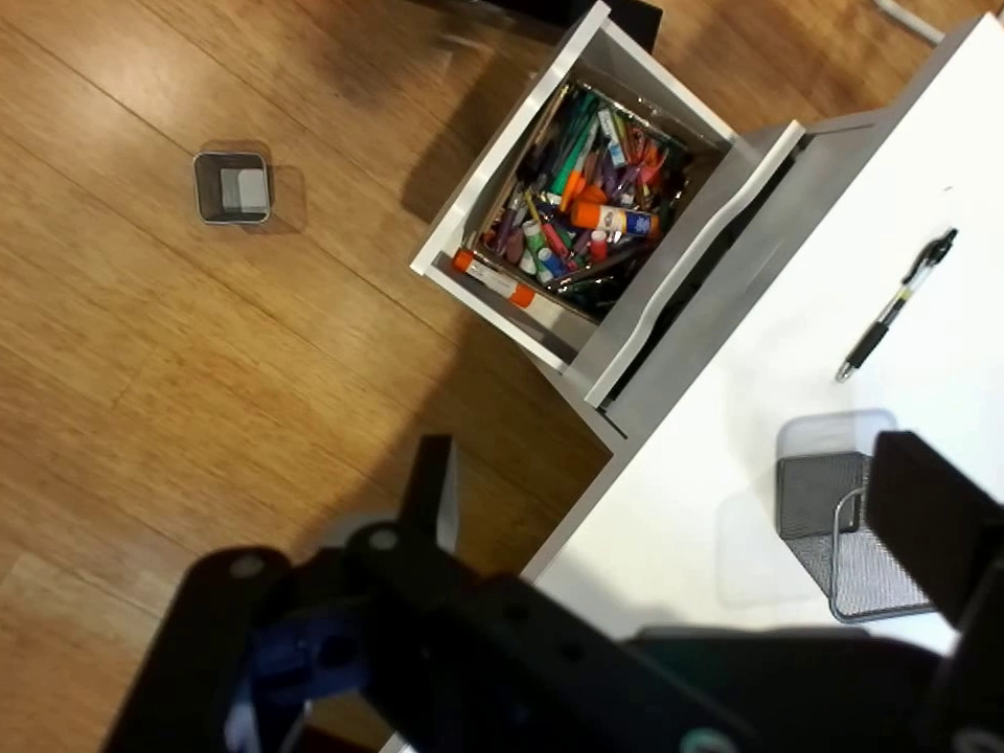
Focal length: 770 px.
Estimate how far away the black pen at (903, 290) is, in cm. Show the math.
Actual size ≈ 14.1 cm
Edges: (836, 380), (950, 229)
Apparent size = √((950 − 836)² + (380 − 229)²) = 189 px
Depth = focal length × actual size ÷ apparent size = 770 × 14.1 ÷ 189 = 57.4 cm
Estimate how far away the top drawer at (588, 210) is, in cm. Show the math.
Actual size ≈ 31.6 cm
Edges: (499, 328), (683, 86)
Apparent size = √((683 − 499)² + (328 − 86)²) = 304 px
Depth = focal length × actual size ÷ apparent size = 770 × 31.6 ÷ 304 = 80.0 cm
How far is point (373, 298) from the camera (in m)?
1.24
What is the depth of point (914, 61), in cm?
128.4
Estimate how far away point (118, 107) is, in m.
1.12
